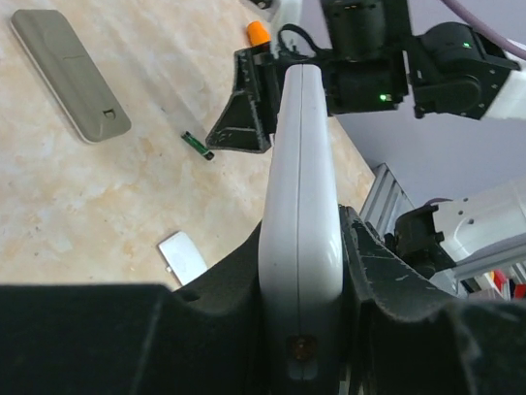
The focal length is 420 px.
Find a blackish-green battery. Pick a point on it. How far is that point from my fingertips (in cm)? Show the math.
Where the fingertips would meet: at (312, 216), depth ≈ 14.9 cm
Blackish-green battery: at (187, 137), depth ≈ 47.4 cm
Ahead = object depth - fingertip depth = 47.4 - 14.9 = 32.5 cm
Right of the fingertips ≈ -14.2 cm
Down from the fingertips ≈ -4.7 cm
Distance = √(ahead² + right² + down²) = √(32.5² + (-14.2)² + (-4.7)²) = 35.8 cm
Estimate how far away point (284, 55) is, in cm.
39.9
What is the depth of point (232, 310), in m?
0.065
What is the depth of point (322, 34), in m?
0.812
